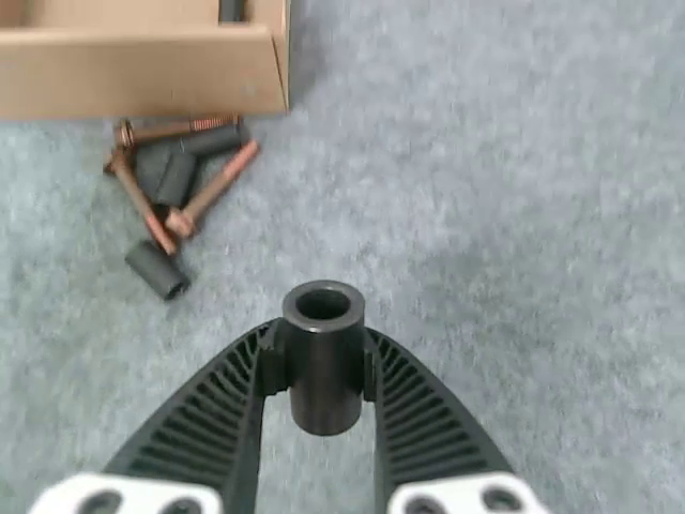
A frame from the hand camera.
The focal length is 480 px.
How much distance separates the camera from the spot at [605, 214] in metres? 0.296 m
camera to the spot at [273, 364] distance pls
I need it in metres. 0.121 m
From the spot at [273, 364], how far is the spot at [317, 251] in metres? 0.167 m
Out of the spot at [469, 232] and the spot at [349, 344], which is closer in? the spot at [349, 344]
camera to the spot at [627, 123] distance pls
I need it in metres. 0.321 m
